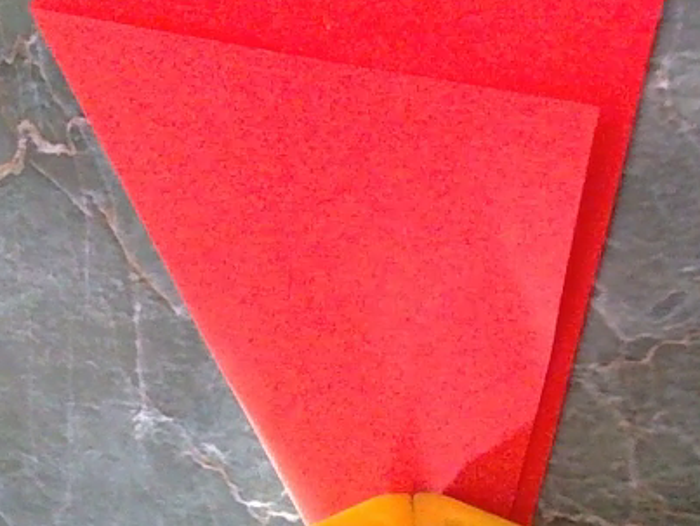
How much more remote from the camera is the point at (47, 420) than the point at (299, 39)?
33 millimeters
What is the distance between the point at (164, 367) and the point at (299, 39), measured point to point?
56 millimeters
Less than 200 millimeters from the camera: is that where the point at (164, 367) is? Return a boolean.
true
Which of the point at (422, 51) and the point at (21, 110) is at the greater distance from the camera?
the point at (21, 110)
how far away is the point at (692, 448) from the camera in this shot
75 millimeters
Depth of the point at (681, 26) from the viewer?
74 millimeters
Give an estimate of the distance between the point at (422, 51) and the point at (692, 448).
59 millimeters
